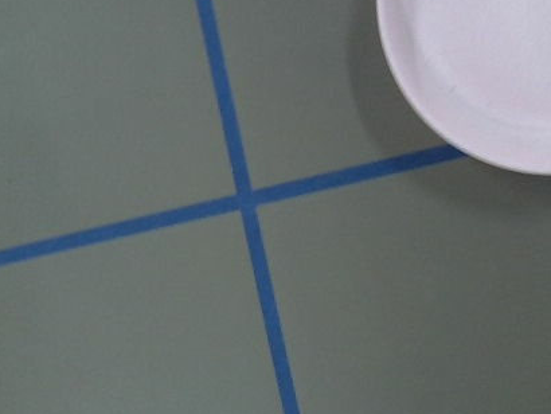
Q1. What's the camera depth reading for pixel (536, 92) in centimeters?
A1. 35.4 centimetres.

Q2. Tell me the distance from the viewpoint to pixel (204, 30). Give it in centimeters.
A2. 39.1 centimetres.

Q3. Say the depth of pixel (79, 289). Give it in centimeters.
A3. 40.9 centimetres.

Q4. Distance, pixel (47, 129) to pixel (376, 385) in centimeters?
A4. 26.5 centimetres.

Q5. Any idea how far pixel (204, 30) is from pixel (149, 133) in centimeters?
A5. 7.3 centimetres.

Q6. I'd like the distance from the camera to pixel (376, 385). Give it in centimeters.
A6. 38.3 centimetres.

